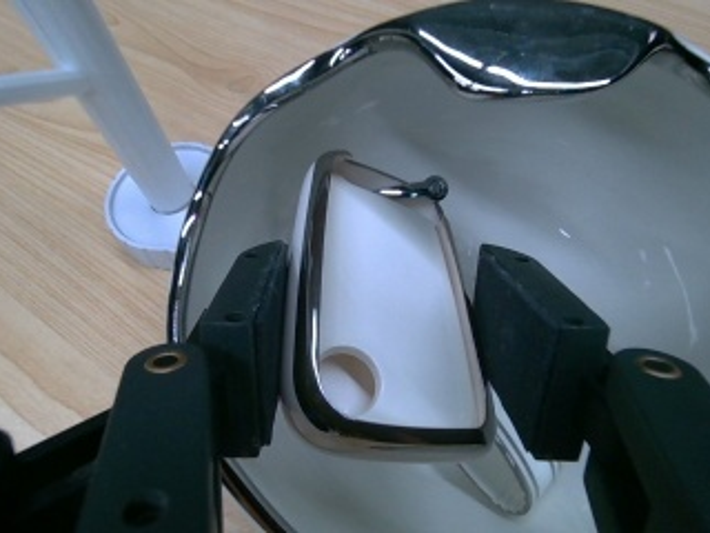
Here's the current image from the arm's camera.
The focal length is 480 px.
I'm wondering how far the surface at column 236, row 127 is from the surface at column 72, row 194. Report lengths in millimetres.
171 millimetres

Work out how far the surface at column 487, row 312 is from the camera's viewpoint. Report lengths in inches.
3.8 inches

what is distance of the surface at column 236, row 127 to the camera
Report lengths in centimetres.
10.1 centimetres

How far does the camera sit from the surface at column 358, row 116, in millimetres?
122 millimetres

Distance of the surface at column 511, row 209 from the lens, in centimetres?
14.7 centimetres

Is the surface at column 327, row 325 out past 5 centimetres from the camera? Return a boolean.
true

